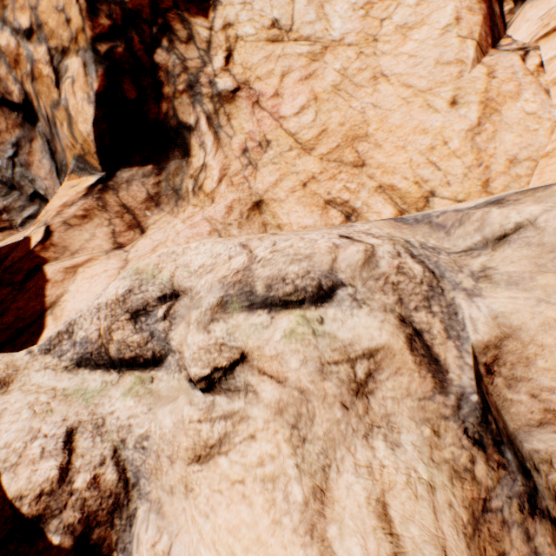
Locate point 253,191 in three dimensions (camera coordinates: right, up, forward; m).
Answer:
(-0.73, 2.54, 8.17)

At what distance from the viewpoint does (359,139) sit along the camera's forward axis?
820cm

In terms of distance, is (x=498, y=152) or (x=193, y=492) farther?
(x=498, y=152)

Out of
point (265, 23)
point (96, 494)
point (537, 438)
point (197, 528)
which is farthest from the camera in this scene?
point (265, 23)

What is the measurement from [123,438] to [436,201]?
8265 mm

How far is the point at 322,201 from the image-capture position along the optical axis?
7637 millimetres

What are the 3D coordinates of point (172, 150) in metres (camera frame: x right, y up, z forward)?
(-3.84, 4.63, 10.11)

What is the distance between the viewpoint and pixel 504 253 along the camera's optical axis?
2.64 m

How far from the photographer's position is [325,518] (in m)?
2.01

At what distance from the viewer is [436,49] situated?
8.37 metres

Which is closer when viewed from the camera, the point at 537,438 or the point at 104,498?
the point at 537,438

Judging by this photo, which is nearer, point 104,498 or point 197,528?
point 197,528

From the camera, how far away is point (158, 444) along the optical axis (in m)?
3.43

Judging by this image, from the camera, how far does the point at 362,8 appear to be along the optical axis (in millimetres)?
9805

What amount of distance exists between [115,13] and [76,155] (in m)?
4.49

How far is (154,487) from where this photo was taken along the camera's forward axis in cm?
339

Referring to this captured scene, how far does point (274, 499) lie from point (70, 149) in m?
12.6

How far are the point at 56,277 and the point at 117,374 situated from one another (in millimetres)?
3879

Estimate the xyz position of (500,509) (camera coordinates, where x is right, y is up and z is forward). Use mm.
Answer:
(1678, -1744, 2094)

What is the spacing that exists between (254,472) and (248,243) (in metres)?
2.53

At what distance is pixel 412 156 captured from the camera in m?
7.73

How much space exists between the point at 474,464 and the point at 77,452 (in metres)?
4.33

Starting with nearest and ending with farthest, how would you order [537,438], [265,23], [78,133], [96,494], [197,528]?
1. [537,438]
2. [197,528]
3. [96,494]
4. [78,133]
5. [265,23]
